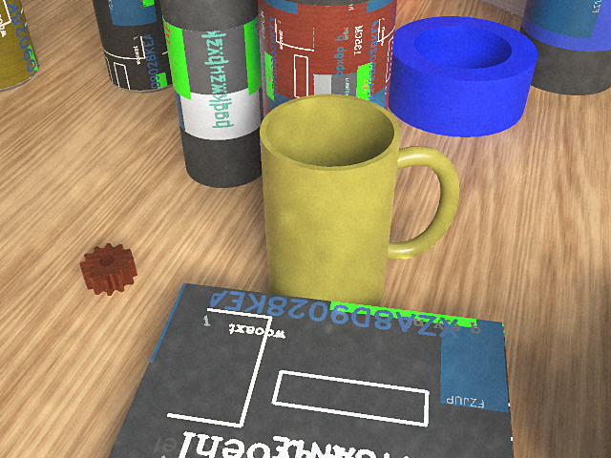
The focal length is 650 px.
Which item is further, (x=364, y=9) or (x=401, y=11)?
(x=401, y=11)

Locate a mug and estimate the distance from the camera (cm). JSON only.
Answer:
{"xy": [340, 204], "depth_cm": 29.7}

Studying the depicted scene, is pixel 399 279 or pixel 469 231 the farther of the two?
pixel 469 231

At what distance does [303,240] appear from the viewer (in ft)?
1.034

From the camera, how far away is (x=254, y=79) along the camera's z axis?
1.359 ft

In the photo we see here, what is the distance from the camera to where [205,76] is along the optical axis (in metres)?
0.397

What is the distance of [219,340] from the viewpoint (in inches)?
12.51

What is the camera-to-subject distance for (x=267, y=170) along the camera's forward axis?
306mm

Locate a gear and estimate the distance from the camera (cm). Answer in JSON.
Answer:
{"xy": [108, 269], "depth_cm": 37.4}

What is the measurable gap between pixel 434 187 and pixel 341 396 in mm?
206

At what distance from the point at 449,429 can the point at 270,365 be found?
0.281 ft

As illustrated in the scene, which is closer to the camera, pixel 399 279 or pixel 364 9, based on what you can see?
pixel 364 9

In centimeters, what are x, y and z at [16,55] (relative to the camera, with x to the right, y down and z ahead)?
(-24.3, -14.6, 54.7)

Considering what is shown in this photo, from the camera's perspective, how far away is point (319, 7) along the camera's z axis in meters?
0.319

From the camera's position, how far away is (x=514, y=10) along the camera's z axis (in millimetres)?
671

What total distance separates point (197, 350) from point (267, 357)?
3.5 centimetres

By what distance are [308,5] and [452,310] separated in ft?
0.600

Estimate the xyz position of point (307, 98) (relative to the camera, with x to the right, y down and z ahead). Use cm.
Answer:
(0.1, -6.7, 33.1)

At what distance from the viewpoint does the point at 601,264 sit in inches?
15.55
